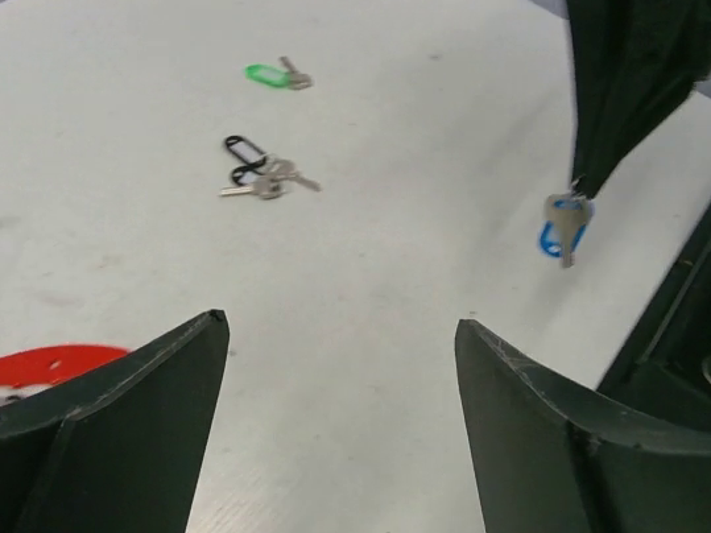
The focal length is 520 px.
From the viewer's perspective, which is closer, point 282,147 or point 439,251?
point 439,251

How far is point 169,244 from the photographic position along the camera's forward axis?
1.390 feet

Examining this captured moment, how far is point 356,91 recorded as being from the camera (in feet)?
1.760

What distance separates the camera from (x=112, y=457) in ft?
0.275

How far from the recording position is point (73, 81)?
0.507 meters

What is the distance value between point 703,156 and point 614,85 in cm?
37.2

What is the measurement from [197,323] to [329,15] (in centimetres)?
55.6

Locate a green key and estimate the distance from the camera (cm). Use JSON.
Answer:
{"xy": [273, 74], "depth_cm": 53.5}

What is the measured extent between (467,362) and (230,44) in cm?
52.3

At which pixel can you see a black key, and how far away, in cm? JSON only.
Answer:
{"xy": [253, 164], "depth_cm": 47.1}

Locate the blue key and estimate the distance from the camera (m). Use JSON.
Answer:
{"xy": [563, 226], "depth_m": 0.294}

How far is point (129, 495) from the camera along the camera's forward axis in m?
0.090

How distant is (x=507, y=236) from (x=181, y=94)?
0.343 m

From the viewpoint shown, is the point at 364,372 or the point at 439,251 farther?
the point at 439,251

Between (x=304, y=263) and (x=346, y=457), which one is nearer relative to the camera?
(x=346, y=457)

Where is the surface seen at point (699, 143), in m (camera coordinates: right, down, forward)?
(0.366, -0.131, 0.545)

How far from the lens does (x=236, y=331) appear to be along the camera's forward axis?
1.282 feet

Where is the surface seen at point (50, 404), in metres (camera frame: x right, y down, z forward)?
(-0.049, 0.022, 0.082)

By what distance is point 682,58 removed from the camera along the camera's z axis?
250mm

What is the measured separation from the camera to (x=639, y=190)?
50.3 cm
